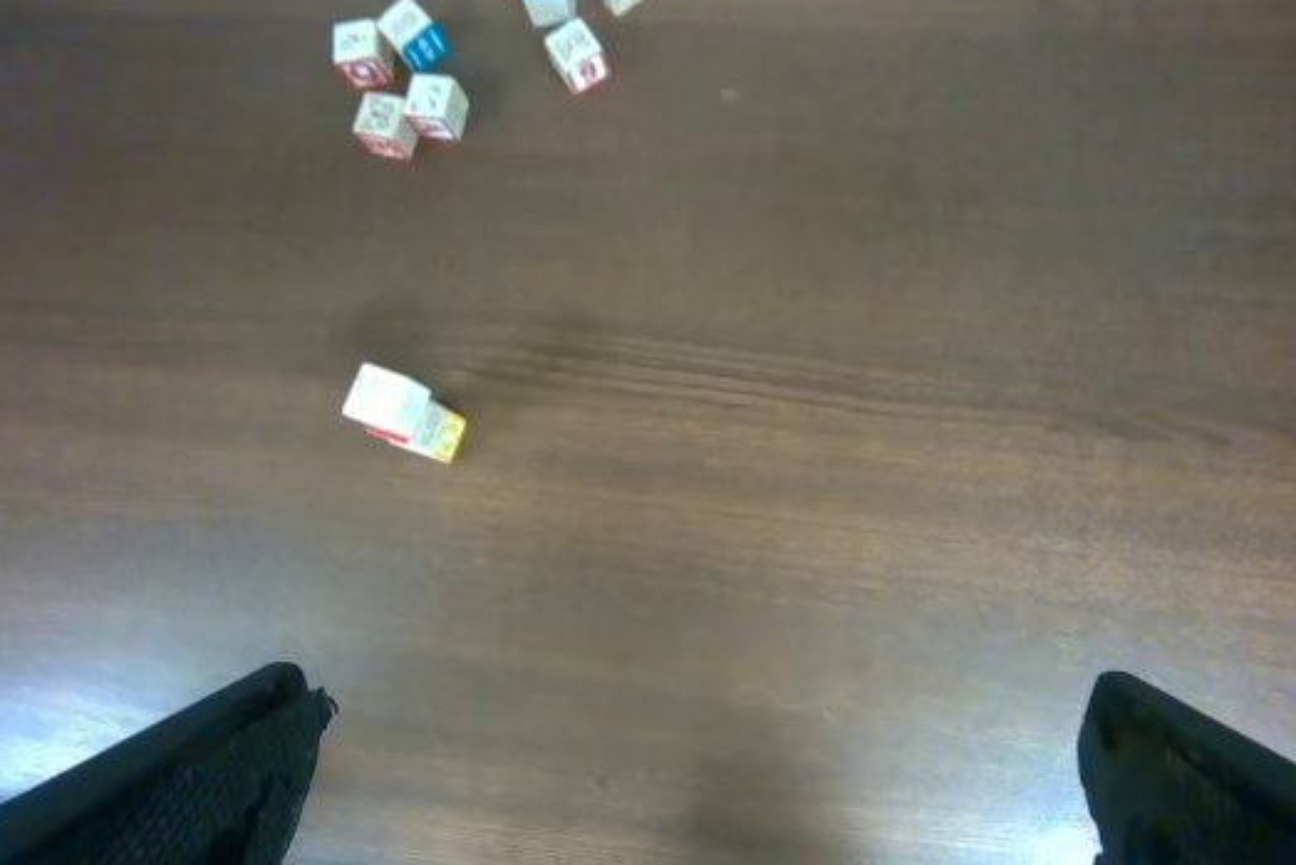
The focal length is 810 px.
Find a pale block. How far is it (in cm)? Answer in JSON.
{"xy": [434, 100], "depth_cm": 54.1}
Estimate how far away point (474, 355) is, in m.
0.532
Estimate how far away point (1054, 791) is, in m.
0.440
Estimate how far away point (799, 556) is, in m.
0.482
